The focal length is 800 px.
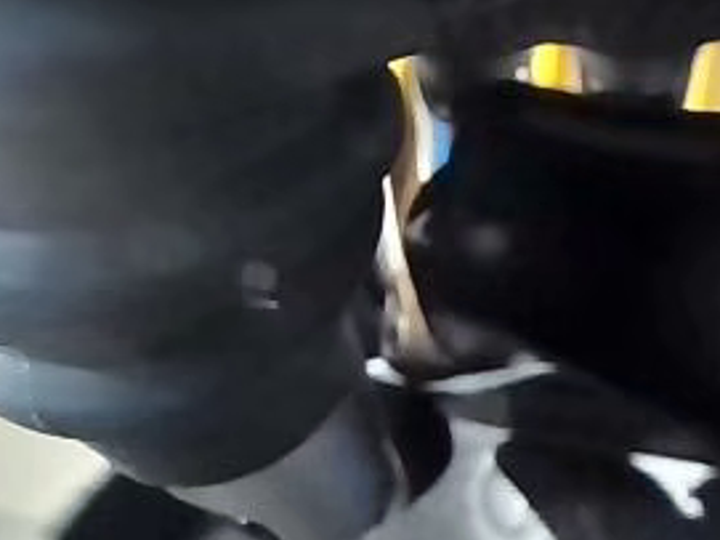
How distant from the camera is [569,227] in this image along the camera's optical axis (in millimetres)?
107

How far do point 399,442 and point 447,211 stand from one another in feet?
0.116

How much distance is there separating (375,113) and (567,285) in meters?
0.051

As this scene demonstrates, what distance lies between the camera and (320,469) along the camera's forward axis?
98 mm

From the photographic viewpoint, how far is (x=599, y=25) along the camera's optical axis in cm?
9.1

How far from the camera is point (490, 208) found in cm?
10.9

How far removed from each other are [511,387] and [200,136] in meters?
0.071

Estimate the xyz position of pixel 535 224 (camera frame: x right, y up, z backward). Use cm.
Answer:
(2.4, 0.6, -10.8)

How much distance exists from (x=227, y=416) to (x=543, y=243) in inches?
1.91

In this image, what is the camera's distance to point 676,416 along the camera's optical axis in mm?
108

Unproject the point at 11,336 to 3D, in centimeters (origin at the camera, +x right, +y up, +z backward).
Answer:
(-2.8, -0.6, -7.2)

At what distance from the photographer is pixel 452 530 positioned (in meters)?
0.133

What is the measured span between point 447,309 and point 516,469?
34mm

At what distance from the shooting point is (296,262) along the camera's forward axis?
72 mm

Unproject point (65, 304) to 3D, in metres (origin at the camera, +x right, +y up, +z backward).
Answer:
(-0.022, -0.003, -0.066)

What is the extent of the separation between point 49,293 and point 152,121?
19 mm

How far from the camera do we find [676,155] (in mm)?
100

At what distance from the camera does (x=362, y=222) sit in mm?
76
